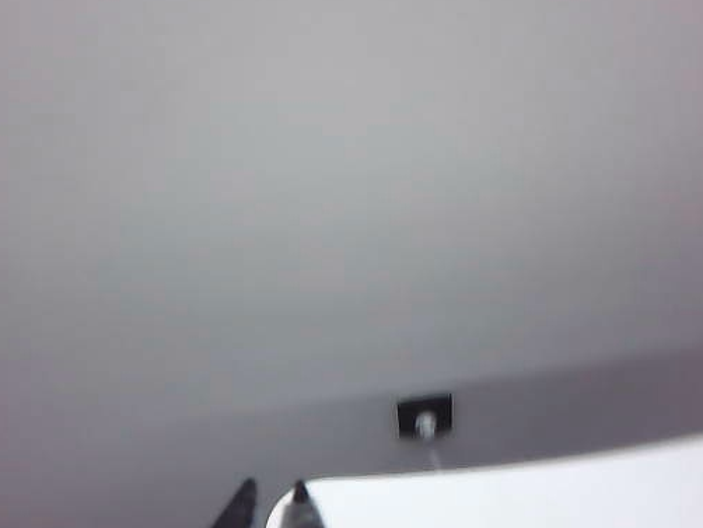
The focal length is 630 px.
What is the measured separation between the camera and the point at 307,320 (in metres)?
0.906

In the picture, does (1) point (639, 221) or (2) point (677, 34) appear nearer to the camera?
(2) point (677, 34)

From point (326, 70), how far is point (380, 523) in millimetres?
480

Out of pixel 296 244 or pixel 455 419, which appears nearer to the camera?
pixel 296 244

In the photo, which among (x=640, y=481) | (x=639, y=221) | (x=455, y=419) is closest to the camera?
(x=640, y=481)

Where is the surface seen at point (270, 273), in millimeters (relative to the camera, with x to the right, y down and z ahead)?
(-109, 13, 858)

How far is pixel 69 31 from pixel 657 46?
26.33 inches

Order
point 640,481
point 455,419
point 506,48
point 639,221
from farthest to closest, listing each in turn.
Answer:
point 455,419 > point 639,221 > point 506,48 > point 640,481

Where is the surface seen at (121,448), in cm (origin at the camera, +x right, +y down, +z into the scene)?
(-36.7, 29.4, 101.3)

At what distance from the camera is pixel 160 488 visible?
3.535 feet

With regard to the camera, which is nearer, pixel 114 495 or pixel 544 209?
pixel 544 209

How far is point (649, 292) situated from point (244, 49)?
66.1 centimetres

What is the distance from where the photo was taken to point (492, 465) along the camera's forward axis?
111.7 centimetres

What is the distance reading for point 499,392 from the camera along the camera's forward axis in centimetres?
102.1

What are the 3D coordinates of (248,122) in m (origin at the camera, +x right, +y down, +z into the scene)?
(-0.123, -0.169, 0.750)

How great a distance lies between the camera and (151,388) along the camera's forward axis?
3.107ft

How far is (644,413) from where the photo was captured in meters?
1.079

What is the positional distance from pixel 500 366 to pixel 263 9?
24.52 inches

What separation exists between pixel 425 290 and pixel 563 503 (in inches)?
16.01

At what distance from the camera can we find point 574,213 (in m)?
0.858

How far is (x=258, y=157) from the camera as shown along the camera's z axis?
77.2 cm

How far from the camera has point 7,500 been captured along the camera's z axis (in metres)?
1.047

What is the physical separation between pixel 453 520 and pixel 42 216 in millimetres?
598
